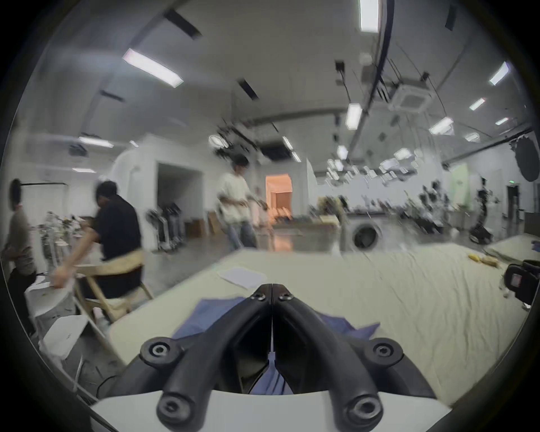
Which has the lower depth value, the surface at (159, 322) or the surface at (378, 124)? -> The surface at (159, 322), it seems.
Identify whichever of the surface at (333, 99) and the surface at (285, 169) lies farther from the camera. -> The surface at (285, 169) sits farther back.
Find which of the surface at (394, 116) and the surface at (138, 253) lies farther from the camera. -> The surface at (394, 116) is deeper.
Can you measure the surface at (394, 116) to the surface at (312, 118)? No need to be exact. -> roughly 4.3m
